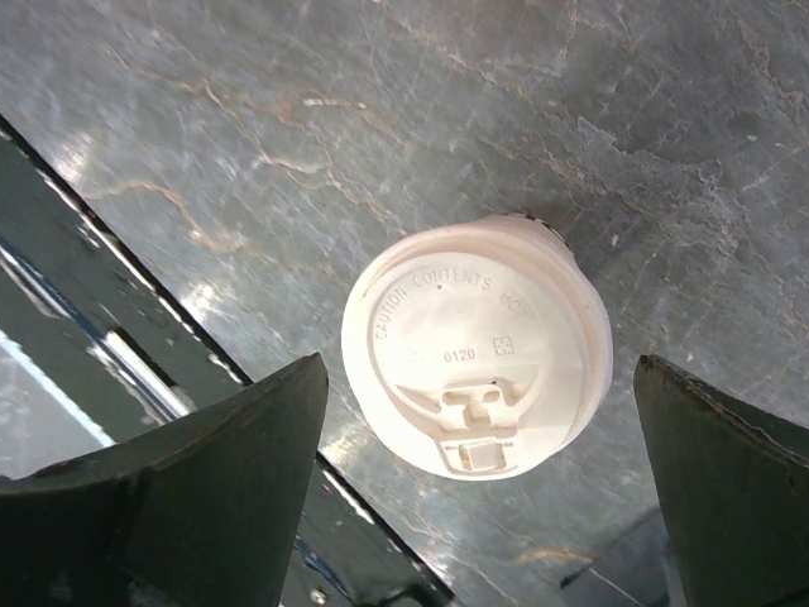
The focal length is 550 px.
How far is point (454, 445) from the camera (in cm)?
17.7
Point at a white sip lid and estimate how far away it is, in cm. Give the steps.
Pixel: (478, 354)
Opposite edges: (352, 387), (606, 314)
Apparent span = sqrt((606 - 352)^2 + (387 - 314)^2) = 264 px
Physical span ≈ 8.7 cm
Depth = focal length * physical span / apparent span = 550 * 8.7 / 264 = 18.1 cm
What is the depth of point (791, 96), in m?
0.235
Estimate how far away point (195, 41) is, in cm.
27.8
